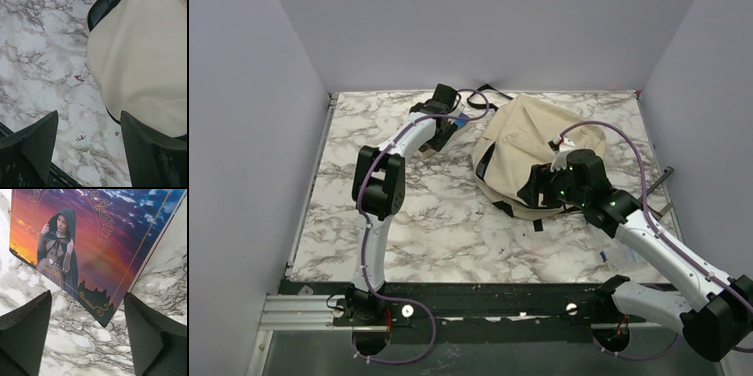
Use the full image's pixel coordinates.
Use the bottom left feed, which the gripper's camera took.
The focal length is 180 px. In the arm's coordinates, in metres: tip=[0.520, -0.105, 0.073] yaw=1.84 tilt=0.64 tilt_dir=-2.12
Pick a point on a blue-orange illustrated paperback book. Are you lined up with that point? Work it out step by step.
Blue-orange illustrated paperback book: at (99, 230)
Spot straight below the gripper: (97, 286)
Offset right in the image ≈ 0.001 m
Offset up in the image ≈ 0.052 m
Image right, in the arm's axes = (cos(yaw), sin(yaw)) = (cos(1.84), sin(1.84)) = (-0.266, 0.964)
Image up, in the arm's axes = (-sin(yaw), cos(yaw)) = (-0.964, -0.266)
Move = offset right × image right + offset up × image up = 0.001 × (-0.266, 0.964) + 0.052 × (-0.964, -0.266) = (-0.050, -0.013) m
Goal = tip + move = (0.520, -0.105) + (-0.050, -0.013) = (0.470, -0.118) m
Distance to move = √((-0.050)² + (-0.013)²) = 0.052 m
Lined up (within 0.02 m)? 0.052 ≥ 0.02, so no
